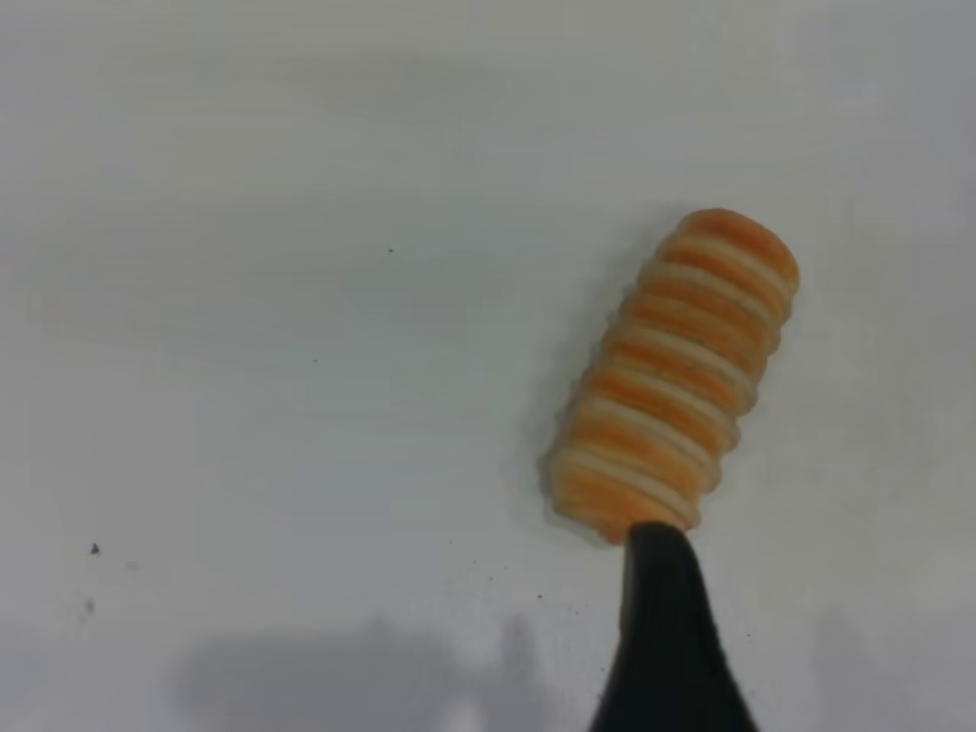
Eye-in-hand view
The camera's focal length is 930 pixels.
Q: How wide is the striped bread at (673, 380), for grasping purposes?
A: Probably around 5.4 centimetres.
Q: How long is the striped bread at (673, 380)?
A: Roughly 11.7 centimetres.
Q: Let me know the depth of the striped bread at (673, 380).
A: The striped bread at (673, 380) sits about 31.0 centimetres away.
